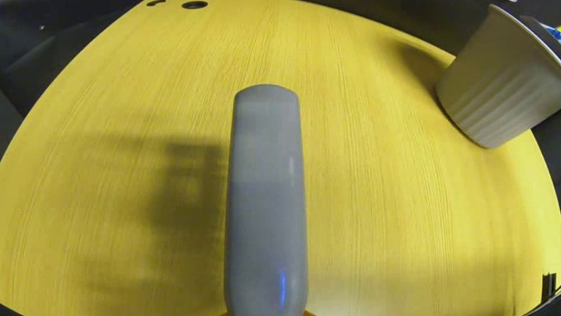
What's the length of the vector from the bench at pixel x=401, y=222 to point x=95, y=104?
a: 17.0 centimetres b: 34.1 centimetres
b
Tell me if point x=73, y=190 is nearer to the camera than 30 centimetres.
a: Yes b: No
a
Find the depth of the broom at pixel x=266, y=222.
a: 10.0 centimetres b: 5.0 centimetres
a
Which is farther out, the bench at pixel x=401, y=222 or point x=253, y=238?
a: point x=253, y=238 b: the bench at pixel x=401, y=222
b
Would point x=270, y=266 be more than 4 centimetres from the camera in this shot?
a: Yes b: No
a
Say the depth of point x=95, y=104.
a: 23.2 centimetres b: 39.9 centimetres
a
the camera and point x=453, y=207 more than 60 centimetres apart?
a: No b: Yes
a
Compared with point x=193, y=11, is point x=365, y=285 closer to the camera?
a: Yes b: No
a
